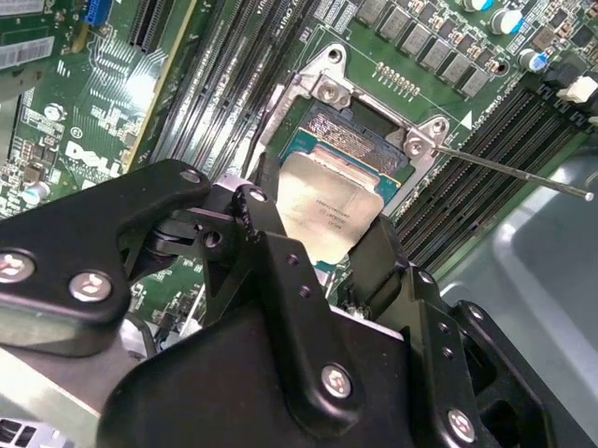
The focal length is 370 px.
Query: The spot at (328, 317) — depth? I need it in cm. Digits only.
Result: 7.7
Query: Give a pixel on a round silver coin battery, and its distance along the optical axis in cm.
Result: not in this picture
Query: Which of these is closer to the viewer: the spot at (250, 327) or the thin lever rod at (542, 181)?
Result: spot at (250, 327)
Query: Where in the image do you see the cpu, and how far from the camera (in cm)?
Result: (329, 206), 14.9 cm
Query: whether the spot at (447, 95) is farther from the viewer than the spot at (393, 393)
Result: yes
